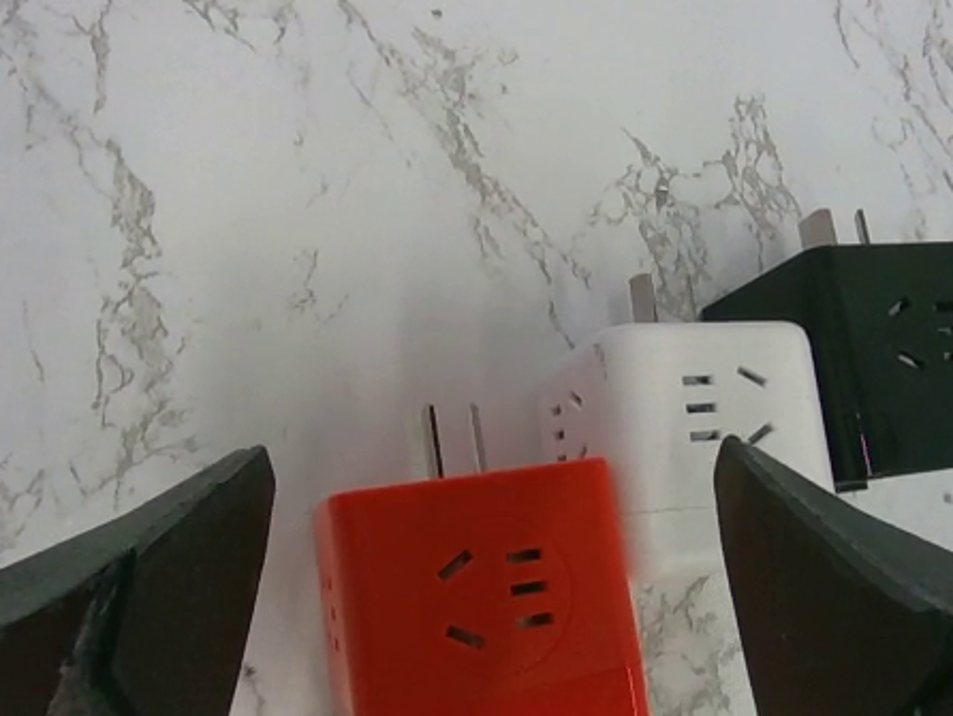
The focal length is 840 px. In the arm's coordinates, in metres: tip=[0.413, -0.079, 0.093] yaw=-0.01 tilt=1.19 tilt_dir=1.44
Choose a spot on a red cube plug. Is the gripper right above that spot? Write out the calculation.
Red cube plug: pixel (486, 629)
Spot straight below the gripper: (467, 484)
Gap right in the image ≈ 0.004 m
Gap up in the image ≈ -0.028 m
Image right, in the arm's axes = (cos(yaw), sin(yaw)) = (cos(-0.01), sin(-0.01)) = (1.000, -0.010)
Image up, in the arm's axes = (-sin(yaw), cos(yaw)) = (0.010, 1.000)
Move = gap right × image right + gap up × image up = 0.004 × (1.000, -0.010) + (-0.028) × (0.010, 1.000) = (0.004, -0.028) m
Goal = tip + move = (0.413, -0.079) + (0.004, -0.028) = (0.417, -0.107) m
Distance to move = √(0.004² + (-0.028)²) = 0.028 m
Lined up (within 0.02 m)? 0.028 ≥ 0.02, so no
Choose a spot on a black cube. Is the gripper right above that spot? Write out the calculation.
Black cube: pixel (907, 358)
Spot straight below the gripper: (467, 484)
Gap right in the image ≈ 0.112 m
Gap up in the image ≈ 0.034 m
Image right, in the arm's axes = (cos(yaw), sin(yaw)) = (cos(-0.01), sin(-0.01)) = (1.000, -0.010)
Image up, in the arm's axes = (-sin(yaw), cos(yaw)) = (0.010, 1.000)
Move = gap right × image right + gap up × image up = 0.112 × (1.000, -0.010) + 0.034 × (0.010, 1.000) = (0.112, 0.033) m
Goal = tip + move = (0.413, -0.079) + (0.112, 0.033) = (0.525, -0.046) m
Distance to move = √(0.112² + 0.033²) = 0.117 m
Lined up (within 0.02 m)? 0.117 ≥ 0.02, so no
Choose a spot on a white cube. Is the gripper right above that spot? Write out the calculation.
White cube: pixel (693, 437)
Spot straight below the gripper: (467, 484)
Gap right in the image ≈ 0.053 m
Gap up in the image ≈ 0.013 m
Image right, in the arm's axes = (cos(yaw), sin(yaw)) = (cos(-0.01), sin(-0.01)) = (1.000, -0.010)
Image up, in the arm's axes = (-sin(yaw), cos(yaw)) = (0.010, 1.000)
Move = gap right × image right + gap up × image up = 0.053 × (1.000, -0.010) + 0.013 × (0.010, 1.000) = (0.053, 0.012) m
Goal = tip + move = (0.413, -0.079) + (0.053, 0.012) = (0.466, -0.067) m
Distance to move = √(0.053² + 0.012²) = 0.054 m
Lined up (within 0.02 m)? 0.054 ≥ 0.02, so no
